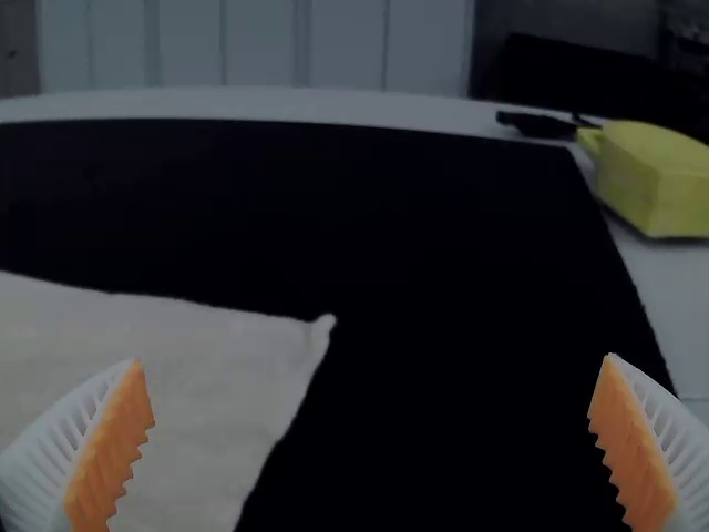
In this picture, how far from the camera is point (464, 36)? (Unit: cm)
310.6 centimeters

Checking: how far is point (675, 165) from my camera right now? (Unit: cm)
56.5 centimeters

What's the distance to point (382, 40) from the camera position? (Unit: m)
3.182 meters

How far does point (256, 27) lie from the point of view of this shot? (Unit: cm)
320.7 centimeters

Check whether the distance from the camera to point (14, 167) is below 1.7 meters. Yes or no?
yes

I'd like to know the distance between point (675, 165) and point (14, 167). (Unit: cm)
82.8 centimeters

